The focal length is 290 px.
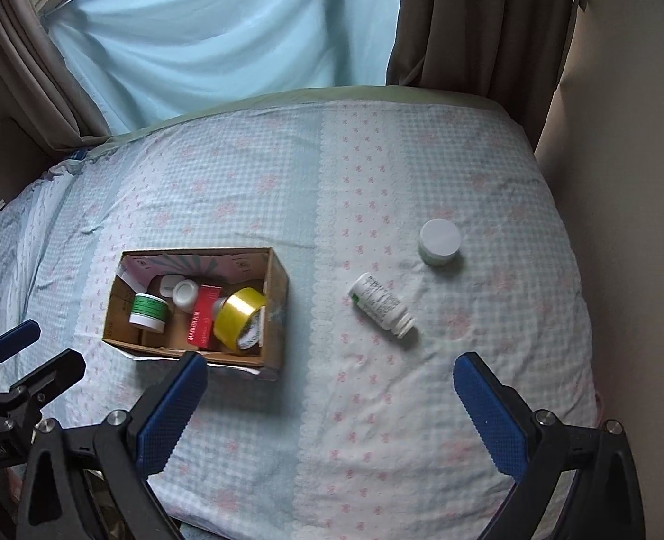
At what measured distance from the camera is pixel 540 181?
0.512 meters

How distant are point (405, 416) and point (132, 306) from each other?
0.511 meters

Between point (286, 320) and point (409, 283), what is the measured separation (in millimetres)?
209

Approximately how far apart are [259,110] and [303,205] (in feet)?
1.195

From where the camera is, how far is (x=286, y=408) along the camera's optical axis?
40.0 cm

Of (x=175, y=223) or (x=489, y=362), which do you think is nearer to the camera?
(x=489, y=362)

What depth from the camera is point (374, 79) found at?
85.3 cm

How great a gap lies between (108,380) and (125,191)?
514 millimetres

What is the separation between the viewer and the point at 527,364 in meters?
0.368

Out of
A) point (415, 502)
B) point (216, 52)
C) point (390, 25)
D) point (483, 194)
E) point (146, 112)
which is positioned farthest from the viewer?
point (146, 112)

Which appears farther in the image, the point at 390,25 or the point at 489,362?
the point at 390,25

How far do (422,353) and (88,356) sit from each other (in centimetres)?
69.1

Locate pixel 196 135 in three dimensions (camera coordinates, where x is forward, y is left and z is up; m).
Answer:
(0.683, 0.373, 0.373)

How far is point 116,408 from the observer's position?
0.421 meters

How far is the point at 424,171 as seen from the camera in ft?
1.765

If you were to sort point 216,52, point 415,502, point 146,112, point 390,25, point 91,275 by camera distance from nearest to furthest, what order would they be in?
point 415,502 < point 91,275 < point 390,25 < point 216,52 < point 146,112

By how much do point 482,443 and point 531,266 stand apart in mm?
310

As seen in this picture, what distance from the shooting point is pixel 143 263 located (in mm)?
464

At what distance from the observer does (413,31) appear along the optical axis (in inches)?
20.68

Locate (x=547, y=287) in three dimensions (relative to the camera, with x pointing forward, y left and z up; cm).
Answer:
(41.0, -38.1, -2.9)

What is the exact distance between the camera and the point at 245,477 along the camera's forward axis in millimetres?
351

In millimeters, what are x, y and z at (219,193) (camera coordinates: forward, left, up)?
(584, 243, 167)
